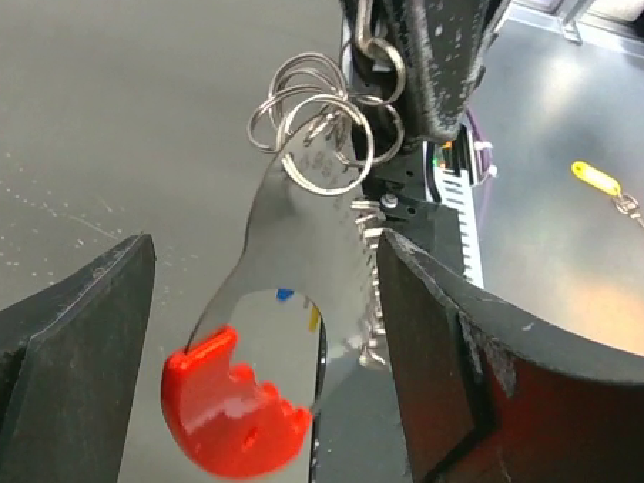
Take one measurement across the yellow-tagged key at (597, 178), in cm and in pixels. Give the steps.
Actual size ≈ 5.4 cm
Endpoints: (572, 165), (622, 192)
Size in the image = √((622 - 572)² + (192 - 165)²) = 57 px
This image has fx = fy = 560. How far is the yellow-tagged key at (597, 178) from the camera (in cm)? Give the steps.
Distance from the camera = focal length · actual size / size in the image = 560 · 5.4 / 57 = 53.1 cm
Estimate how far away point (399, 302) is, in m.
0.125
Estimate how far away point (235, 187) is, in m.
0.450
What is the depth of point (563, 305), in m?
0.448
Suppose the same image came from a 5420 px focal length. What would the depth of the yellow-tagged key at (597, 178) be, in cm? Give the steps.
Distance from the camera = focal length · actual size / size in the image = 5420 · 5.4 / 57 = 513.5 cm
